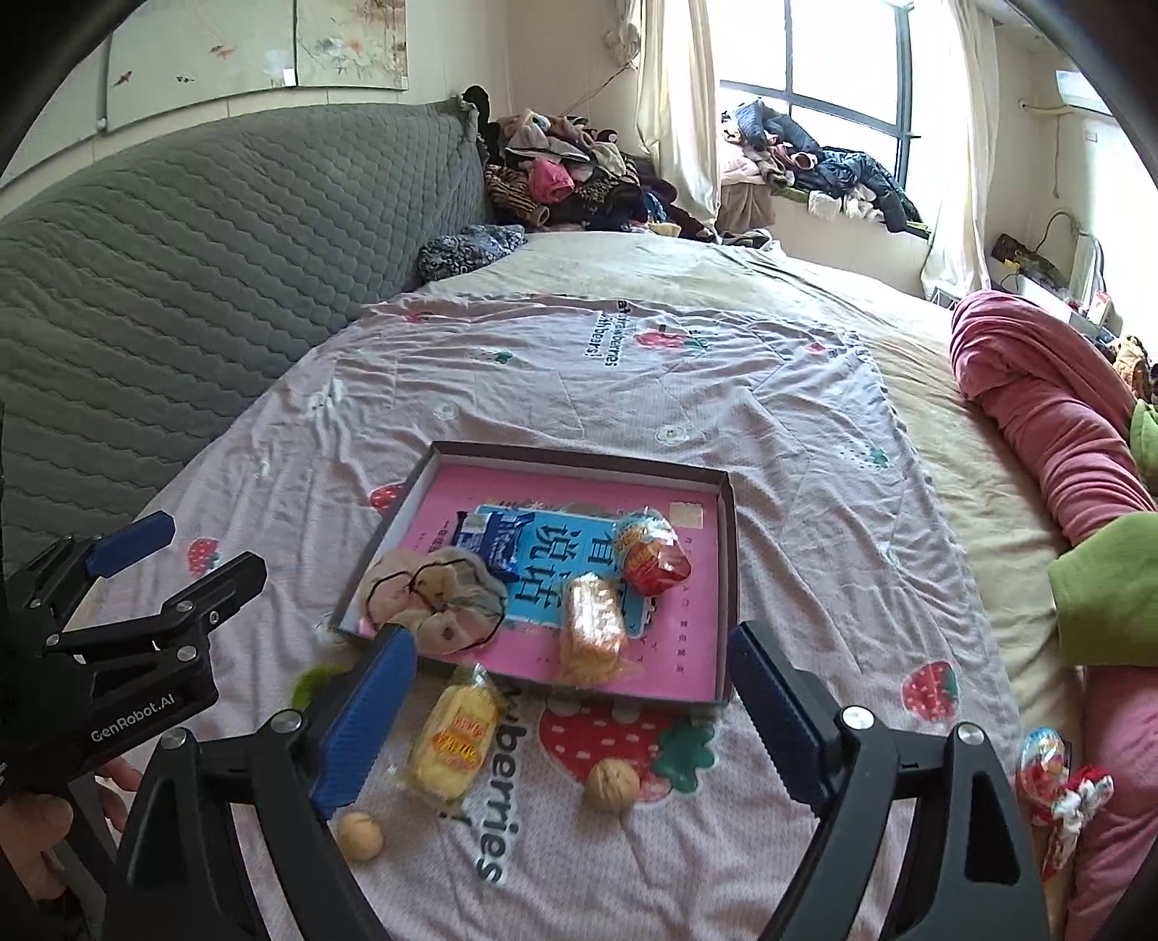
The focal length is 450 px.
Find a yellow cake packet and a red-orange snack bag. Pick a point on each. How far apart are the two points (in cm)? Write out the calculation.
Yellow cake packet: at (593, 626), depth ≈ 28.5 cm
Red-orange snack bag: at (651, 554), depth ≈ 31.7 cm
Gap in the image plane ≈ 6.2 cm
Depth gap = 31.7 − 28.5 = 3.2 cm
Distance = √(gap in the image plane² + depth gap²) = √(6.2² + 3.2²) = 7.0 cm
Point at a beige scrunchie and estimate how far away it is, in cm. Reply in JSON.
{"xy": [434, 593], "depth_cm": 32.0}
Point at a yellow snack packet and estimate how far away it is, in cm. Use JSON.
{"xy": [456, 738], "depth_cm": 24.1}
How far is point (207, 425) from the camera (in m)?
0.547
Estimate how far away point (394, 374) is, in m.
0.602
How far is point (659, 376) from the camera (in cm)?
56.1
